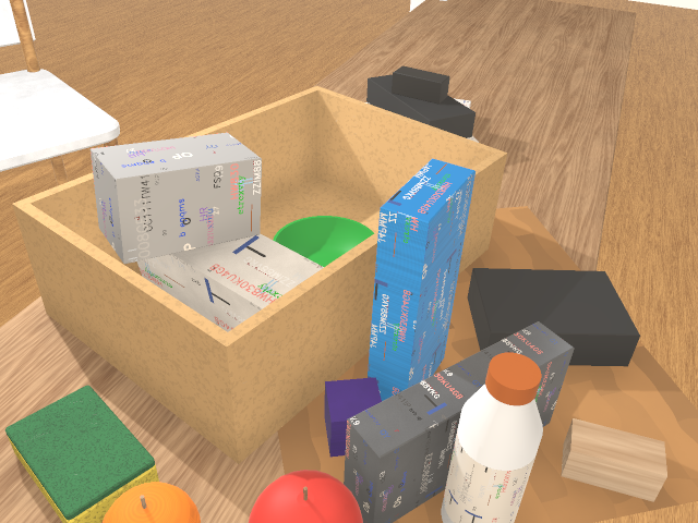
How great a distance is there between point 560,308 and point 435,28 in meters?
1.002

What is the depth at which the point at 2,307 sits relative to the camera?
154.2 cm

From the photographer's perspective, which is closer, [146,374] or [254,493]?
[254,493]

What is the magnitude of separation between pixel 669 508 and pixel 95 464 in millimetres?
1084

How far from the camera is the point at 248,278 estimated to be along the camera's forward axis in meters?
0.547

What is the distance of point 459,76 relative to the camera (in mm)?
1177

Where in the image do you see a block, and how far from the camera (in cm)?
[614,460], 45.9 cm

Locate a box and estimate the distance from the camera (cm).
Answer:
(558, 307), 58.4 cm

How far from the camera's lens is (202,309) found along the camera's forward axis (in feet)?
1.968

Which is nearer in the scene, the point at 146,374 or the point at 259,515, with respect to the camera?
the point at 259,515

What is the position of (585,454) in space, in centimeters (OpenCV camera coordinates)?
(17.1, 14.0, 46.3)

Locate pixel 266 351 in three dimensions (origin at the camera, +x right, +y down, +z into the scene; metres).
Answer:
(-0.057, 0.063, 0.452)

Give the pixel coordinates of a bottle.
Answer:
(495, 445)

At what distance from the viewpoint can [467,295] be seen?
656mm

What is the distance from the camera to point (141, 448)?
0.459 meters

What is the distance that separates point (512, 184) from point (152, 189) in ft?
1.665

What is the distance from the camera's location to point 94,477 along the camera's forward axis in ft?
1.441

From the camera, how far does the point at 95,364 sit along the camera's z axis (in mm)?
562

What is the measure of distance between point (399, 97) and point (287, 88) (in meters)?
1.925

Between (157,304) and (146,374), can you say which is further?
(146,374)
